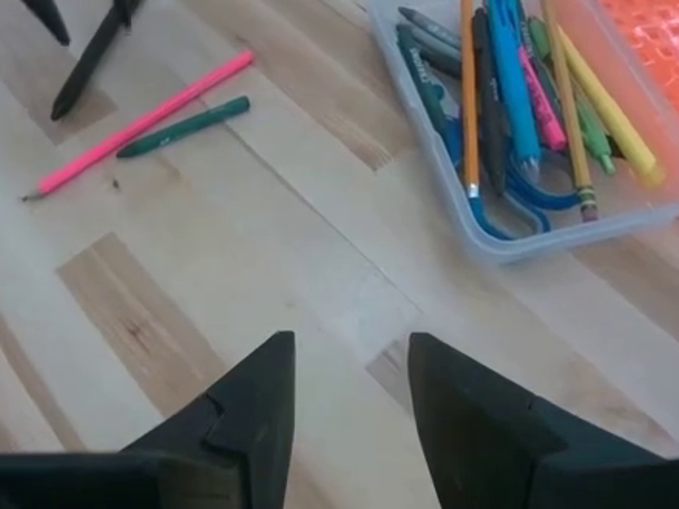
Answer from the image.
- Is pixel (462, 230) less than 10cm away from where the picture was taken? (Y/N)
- N
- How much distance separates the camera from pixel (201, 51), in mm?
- 339mm
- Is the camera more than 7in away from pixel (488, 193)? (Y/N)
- Y
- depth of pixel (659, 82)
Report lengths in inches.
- 13.5in
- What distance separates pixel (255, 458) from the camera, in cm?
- 6.0cm
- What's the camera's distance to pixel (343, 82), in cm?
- 33.4cm
